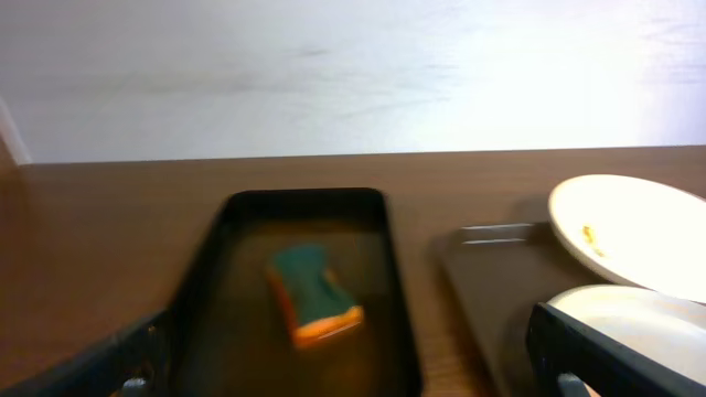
(1) Would the smeared plate at 641,244 get closer to the centre if the camera's view shifted left?
Solution: no
(2) Would shoving the smeared plate at 641,244 leftward bring it closer to the middle of the picture?
Solution: yes
